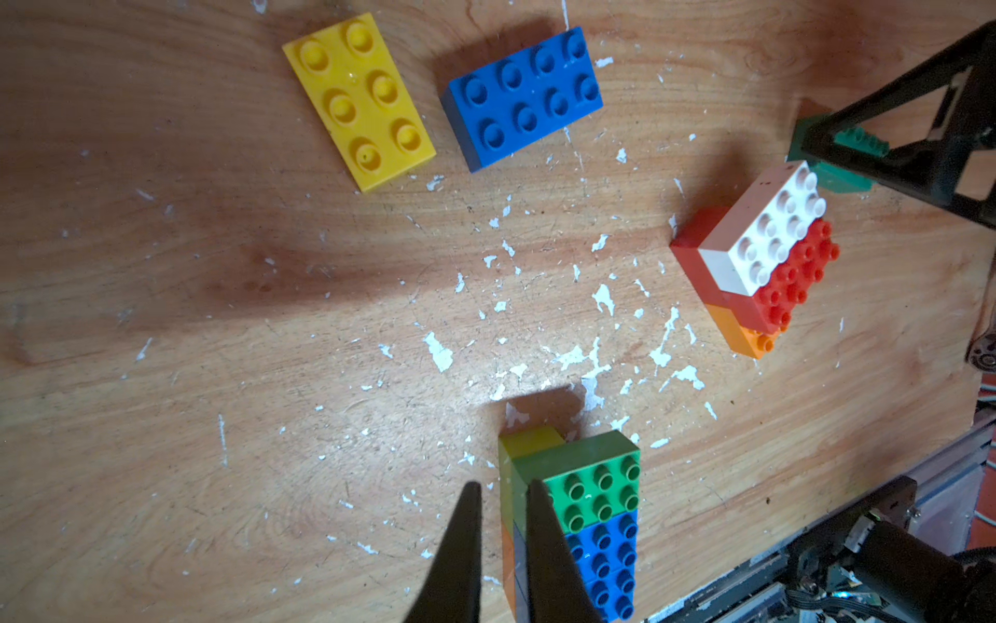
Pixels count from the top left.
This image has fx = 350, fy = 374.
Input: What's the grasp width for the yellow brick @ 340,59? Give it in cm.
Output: 3.1 cm.
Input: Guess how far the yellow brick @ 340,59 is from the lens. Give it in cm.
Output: 11.9 cm.
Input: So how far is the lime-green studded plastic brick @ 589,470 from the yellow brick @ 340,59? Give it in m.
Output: 0.187 m.
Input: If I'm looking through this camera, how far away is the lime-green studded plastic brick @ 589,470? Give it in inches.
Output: 6.6 in.
